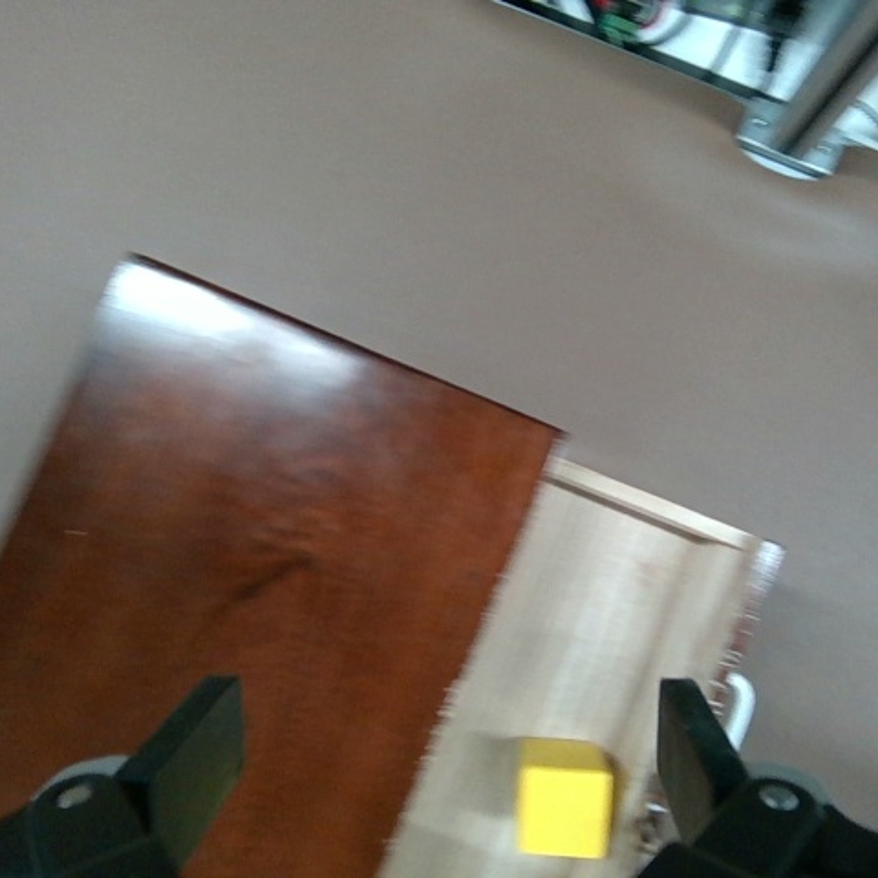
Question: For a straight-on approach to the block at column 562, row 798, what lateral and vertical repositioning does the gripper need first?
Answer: Right by 1.9 inches, down by 6.1 inches

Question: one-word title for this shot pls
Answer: Drawer

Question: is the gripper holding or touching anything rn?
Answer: No, the jaws are open with nothing gripped between them.

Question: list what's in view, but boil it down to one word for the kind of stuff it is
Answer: Furniture

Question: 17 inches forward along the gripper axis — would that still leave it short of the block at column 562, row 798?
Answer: No

